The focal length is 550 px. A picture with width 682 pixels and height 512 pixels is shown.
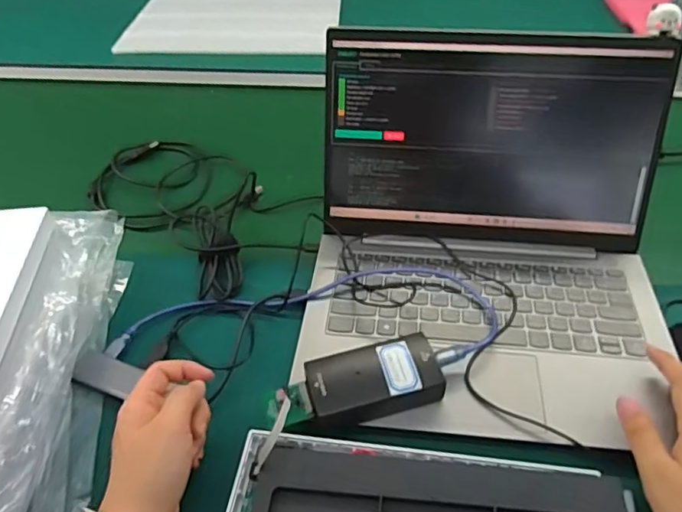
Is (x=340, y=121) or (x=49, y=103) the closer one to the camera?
(x=340, y=121)

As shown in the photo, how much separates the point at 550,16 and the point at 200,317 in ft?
3.259

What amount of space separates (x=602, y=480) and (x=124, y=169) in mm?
647

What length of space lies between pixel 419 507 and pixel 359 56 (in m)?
0.391

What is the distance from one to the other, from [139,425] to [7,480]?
0.287ft

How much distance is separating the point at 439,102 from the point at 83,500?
32.21 inches

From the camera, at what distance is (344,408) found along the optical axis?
0.418 m

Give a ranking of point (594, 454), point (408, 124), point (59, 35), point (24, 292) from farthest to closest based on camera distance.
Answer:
point (59, 35)
point (408, 124)
point (24, 292)
point (594, 454)

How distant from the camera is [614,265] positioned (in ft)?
1.822

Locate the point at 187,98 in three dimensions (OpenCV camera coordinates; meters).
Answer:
(-0.326, -0.337, 1.178)

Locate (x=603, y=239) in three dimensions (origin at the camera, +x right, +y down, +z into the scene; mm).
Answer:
(272, -17, 568)

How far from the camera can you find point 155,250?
61.7 centimetres

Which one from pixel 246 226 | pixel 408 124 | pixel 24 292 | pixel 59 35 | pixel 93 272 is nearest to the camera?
pixel 24 292

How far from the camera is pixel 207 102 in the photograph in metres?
1.183

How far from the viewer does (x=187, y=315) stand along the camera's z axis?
20.74 inches

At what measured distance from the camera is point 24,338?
45.3 centimetres

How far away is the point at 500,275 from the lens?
1.781ft

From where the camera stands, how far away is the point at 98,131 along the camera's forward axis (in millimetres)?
1174

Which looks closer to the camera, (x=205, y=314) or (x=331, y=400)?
(x=331, y=400)

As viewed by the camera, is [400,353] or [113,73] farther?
[113,73]

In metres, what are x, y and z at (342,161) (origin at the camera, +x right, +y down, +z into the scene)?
(0.002, -0.097, 0.564)

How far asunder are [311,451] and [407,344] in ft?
0.367

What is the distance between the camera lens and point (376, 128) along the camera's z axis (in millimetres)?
550
